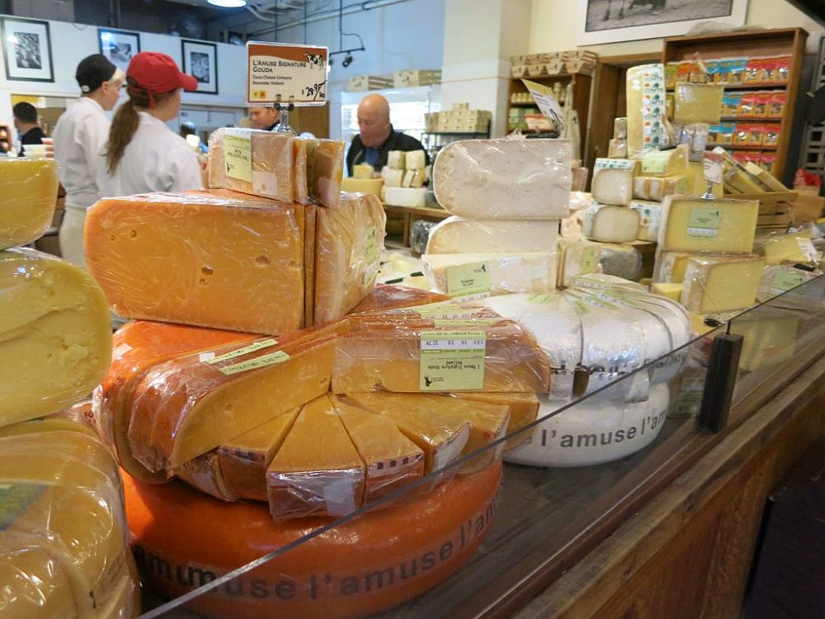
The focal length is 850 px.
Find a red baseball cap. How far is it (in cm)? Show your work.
Pixel: (158, 73)
Edges: (129, 63), (197, 86)
Size in the image = sqrt((197 - 129)**2 + (86 - 63)**2) = 72 px
Actual size ~ 23.8 cm
Depth = focal length * actual size / size in the image = 850 * 23.8 / 72 = 281.0 cm
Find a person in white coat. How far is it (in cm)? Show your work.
Pixel: (83, 148)
Edges: (65, 258), (98, 54)
Size in the image = sqrt((98 - 65)**2 + (258 - 54)**2) = 207 px
Actual size ~ 76.2 cm
Depth = focal length * actual size / size in the image = 850 * 76.2 / 207 = 312.9 cm
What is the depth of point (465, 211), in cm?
223.1
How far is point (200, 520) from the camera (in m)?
1.456
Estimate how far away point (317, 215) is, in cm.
164.2
